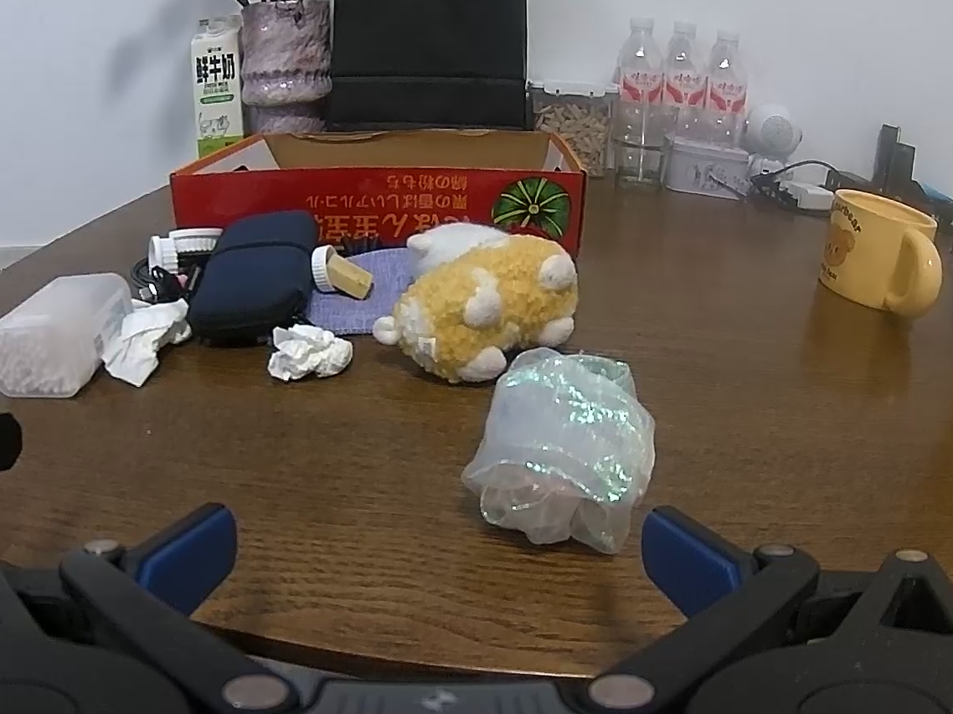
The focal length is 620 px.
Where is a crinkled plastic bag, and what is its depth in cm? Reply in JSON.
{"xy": [562, 445], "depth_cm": 18.7}
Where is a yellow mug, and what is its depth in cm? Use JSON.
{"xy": [876, 249], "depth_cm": 39.1}
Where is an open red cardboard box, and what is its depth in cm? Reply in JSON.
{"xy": [382, 202], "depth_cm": 45.7}
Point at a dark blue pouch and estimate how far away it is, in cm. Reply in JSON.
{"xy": [256, 278], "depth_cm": 35.2}
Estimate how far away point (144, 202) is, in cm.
69.9
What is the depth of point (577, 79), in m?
0.81
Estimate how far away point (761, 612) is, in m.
0.07
